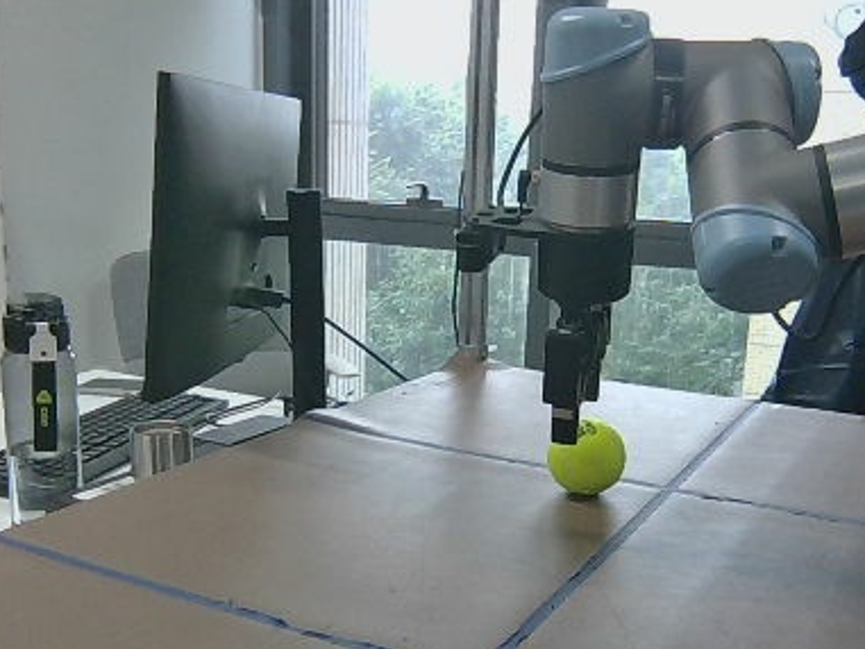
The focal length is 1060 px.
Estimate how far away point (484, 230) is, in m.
0.777
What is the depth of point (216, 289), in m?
1.136
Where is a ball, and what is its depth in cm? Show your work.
Location: (586, 466)
Opposite edges: (560, 481), (619, 435)
Size in the image = sqrt((619 - 560)^2 + (481 - 435)^2) = 75 px
True size ≈ 6.4 cm
Distance = focal length * true size / size in the image = 1060 * 6.4 / 75 = 90.5 cm
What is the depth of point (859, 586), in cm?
74.5
